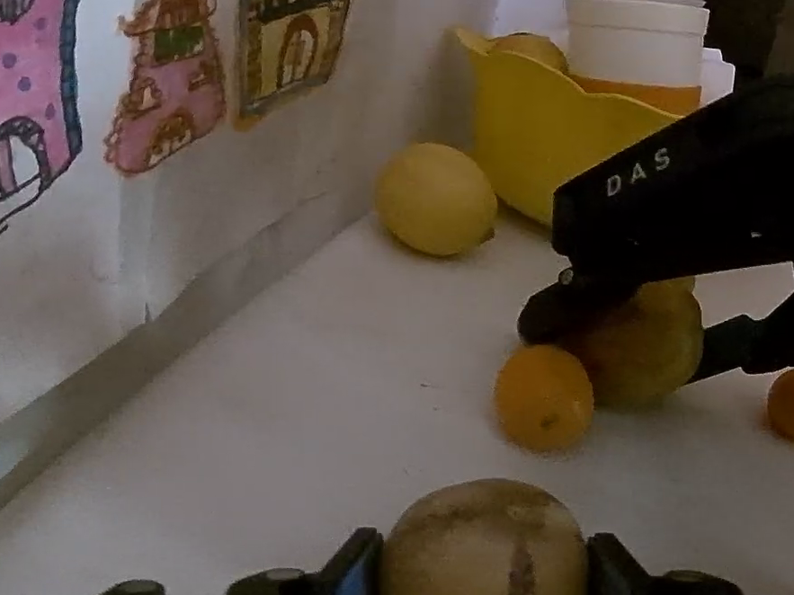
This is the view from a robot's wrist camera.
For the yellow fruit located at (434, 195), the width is 6.0 cm.
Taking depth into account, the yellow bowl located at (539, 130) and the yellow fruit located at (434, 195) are 7.4 cm apart.
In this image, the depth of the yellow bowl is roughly 33.1 cm.
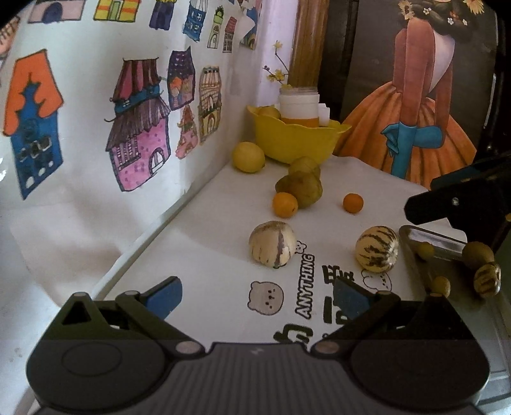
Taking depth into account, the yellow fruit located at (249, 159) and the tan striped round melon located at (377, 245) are 26.0 cm apart.
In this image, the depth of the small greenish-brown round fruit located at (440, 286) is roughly 20.8 cm.
